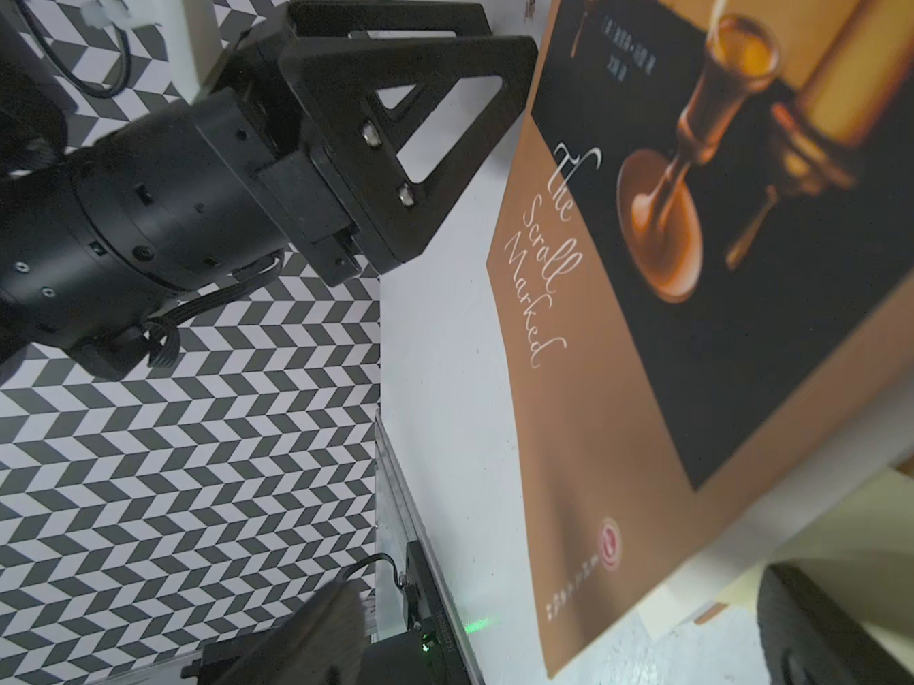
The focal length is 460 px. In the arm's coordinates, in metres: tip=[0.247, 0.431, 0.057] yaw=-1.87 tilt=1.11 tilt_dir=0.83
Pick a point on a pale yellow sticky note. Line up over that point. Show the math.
Pale yellow sticky note: pixel (866, 557)
Spot straight below the gripper: (518, 586)
Offset right in the image ≈ 0.042 m
Offset up in the image ≈ 0.014 m
Image right, in the arm's axes = (cos(yaw), sin(yaw)) = (cos(-1.87), sin(-1.87)) = (-0.295, -0.956)
Image up, in the arm's axes = (-sin(yaw), cos(yaw)) = (0.956, -0.295)
Move = offset right × image right + offset up × image up = 0.042 × (-0.295, -0.956) + 0.014 × (0.956, -0.295) = (0.001, -0.044) m
Target = tip + move = (0.247, 0.431) + (0.001, -0.044) = (0.248, 0.387) m
Length of the move = √(0.001² + (-0.044)²) = 0.044 m
Lined up already (within 0.02 m)? 0.044 ≥ 0.02, so no
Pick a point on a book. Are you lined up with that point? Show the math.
Book: pixel (724, 259)
Spot straight below the gripper: (518, 586)
Offset right in the image ≈ 0.031 m
Offset up in the image ≈ 0.062 m
Image right, in the arm's axes = (cos(yaw), sin(yaw)) = (cos(-1.87), sin(-1.87)) = (-0.295, -0.956)
Image up, in the arm's axes = (-sin(yaw), cos(yaw)) = (0.956, -0.295)
Move = offset right × image right + offset up × image up = 0.031 × (-0.295, -0.956) + 0.062 × (0.956, -0.295) = (0.050, -0.048) m
Target = tip + move = (0.247, 0.431) + (0.050, -0.048) = (0.297, 0.383) m
Length of the move = √(0.050² + (-0.048)²) = 0.069 m
Lined up (within 0.02 m)? 0.069 ≥ 0.02, so no
